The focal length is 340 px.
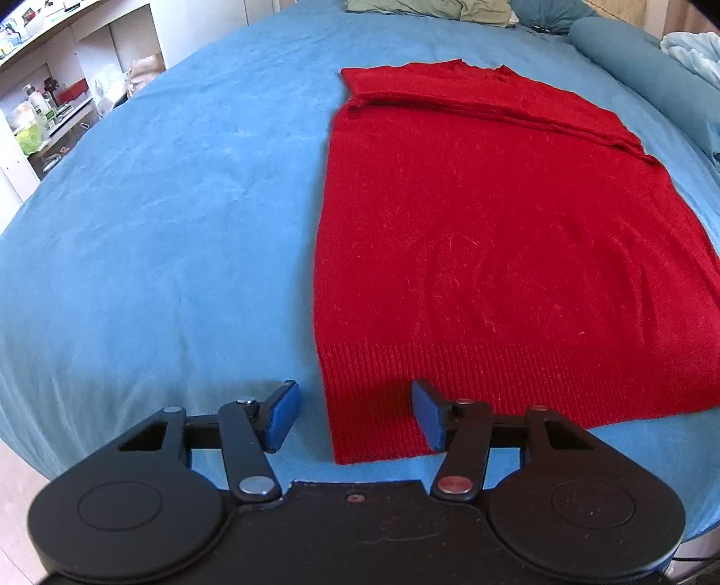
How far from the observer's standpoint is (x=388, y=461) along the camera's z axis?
13.7 cm

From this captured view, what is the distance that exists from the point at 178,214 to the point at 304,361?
166 millimetres

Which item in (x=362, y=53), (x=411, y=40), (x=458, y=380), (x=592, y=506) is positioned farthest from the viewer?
(x=411, y=40)

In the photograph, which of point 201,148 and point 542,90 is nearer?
point 201,148

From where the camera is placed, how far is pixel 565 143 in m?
0.287

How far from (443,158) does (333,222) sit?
0.122m

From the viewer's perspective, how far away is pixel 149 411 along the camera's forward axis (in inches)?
5.85

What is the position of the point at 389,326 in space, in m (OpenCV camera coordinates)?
(0.017, 0.007, 0.170)

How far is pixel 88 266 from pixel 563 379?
338mm

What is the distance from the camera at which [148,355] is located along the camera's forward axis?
0.166 metres

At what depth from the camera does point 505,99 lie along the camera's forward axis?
0.328m

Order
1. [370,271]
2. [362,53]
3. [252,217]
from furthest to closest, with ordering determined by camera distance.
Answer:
[362,53] > [252,217] > [370,271]

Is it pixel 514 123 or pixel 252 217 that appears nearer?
pixel 252 217

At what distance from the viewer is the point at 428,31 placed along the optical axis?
621 millimetres

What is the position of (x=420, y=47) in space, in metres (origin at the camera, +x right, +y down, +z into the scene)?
(0.127, -0.535, 0.507)

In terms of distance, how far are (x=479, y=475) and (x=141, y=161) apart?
39.5cm

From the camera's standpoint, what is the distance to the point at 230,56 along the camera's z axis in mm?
506

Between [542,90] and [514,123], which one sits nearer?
[514,123]

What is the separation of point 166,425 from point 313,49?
0.681 m

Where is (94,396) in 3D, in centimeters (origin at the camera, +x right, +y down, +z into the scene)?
(-15.9, 5.0, 15.2)

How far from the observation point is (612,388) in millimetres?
146

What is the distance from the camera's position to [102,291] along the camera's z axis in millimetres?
191

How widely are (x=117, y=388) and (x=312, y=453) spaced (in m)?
0.122
